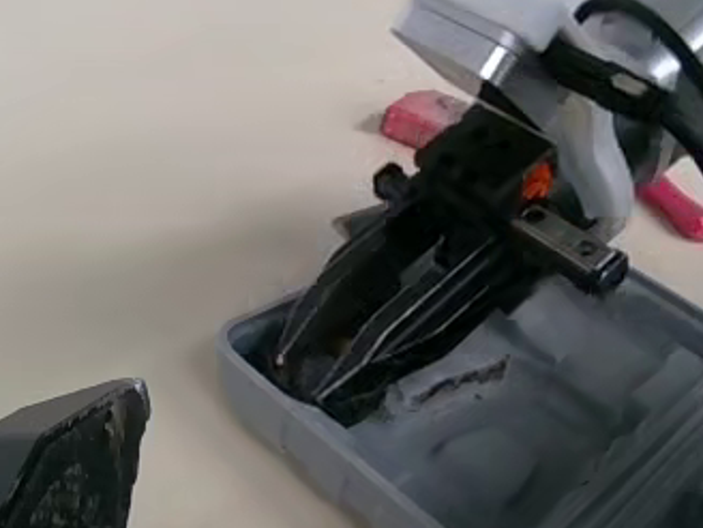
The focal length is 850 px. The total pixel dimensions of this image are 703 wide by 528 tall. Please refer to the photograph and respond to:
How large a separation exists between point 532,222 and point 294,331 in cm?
7.8

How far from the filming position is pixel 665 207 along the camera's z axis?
467 millimetres

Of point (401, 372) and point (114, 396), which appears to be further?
point (401, 372)

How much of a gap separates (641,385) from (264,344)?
140mm

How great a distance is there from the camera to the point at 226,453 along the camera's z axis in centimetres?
24.3

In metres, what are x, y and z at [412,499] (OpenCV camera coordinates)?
(0.017, 0.067, 0.235)

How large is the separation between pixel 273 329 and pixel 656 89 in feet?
0.438

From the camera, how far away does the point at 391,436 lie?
0.253 metres

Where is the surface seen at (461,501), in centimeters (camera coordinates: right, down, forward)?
(3.2, 6.9, 24.0)

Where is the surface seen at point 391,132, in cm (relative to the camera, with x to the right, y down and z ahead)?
(2.1, -7.2, 46.9)

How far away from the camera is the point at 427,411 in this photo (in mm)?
267

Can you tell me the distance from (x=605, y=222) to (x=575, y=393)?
0.075m

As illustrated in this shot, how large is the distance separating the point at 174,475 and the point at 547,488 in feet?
0.366

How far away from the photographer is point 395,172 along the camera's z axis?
0.284 metres

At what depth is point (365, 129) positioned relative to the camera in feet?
1.546

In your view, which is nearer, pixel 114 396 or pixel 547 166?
pixel 114 396

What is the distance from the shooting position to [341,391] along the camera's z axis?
25.0 centimetres

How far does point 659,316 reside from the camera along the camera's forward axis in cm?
34.8

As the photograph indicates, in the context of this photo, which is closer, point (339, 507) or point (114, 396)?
point (114, 396)

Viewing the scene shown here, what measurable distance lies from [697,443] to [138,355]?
0.189 meters

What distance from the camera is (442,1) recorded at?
0.702ft
